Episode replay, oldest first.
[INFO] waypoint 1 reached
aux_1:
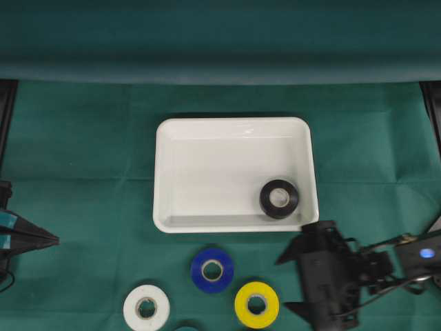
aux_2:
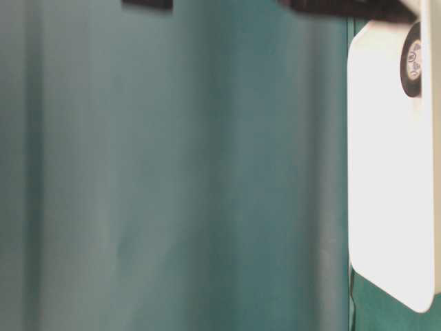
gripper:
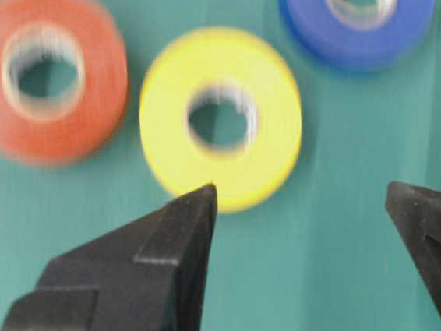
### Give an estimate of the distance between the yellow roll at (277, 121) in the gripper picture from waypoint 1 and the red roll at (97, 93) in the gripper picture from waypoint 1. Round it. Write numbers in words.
eight centimetres

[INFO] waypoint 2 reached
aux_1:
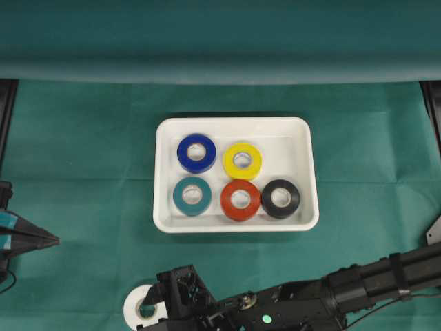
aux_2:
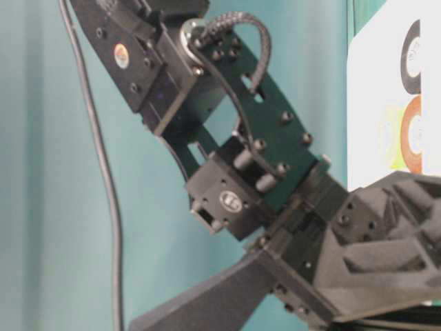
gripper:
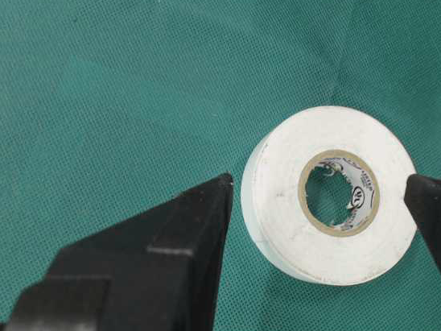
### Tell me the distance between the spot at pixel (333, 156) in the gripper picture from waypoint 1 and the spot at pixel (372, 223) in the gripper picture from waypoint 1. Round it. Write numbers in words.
four centimetres

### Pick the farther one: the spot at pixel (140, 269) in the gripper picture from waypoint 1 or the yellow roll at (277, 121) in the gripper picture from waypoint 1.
the yellow roll at (277, 121) in the gripper picture from waypoint 1

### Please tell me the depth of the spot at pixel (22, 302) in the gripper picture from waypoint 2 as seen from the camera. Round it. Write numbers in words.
seven centimetres

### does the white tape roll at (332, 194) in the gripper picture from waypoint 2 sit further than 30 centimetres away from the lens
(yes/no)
no

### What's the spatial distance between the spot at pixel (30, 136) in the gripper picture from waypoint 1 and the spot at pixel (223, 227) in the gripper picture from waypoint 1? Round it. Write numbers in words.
ten centimetres

